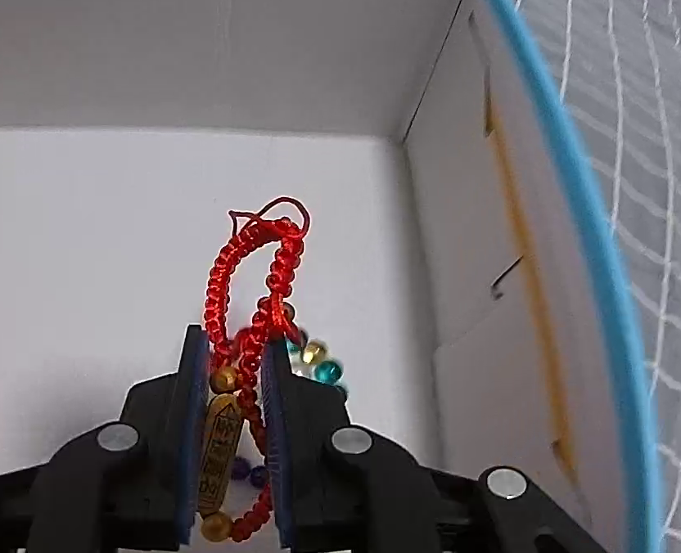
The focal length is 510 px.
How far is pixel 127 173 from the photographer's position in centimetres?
22.6

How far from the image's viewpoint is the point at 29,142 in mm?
220

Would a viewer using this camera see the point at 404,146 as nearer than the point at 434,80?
No

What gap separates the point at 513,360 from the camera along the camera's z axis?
0.506 ft

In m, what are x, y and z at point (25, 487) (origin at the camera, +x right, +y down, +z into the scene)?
(-0.047, 0.035, 0.064)

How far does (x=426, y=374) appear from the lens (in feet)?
0.709

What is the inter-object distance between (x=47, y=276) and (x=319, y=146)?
0.149 m

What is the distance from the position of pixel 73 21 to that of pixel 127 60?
32mm

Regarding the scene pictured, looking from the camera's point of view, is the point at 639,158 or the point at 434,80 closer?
the point at 434,80

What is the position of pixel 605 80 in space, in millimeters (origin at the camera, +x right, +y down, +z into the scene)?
(219, -145, 343)

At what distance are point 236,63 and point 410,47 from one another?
3.08 inches

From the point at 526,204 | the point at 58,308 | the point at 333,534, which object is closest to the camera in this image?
the point at 333,534

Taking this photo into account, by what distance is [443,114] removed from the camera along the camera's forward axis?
0.691 ft

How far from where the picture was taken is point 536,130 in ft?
0.454

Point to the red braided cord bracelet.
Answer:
[255,275]

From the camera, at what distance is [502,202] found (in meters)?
0.163

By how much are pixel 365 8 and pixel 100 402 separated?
194mm

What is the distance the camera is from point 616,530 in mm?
95
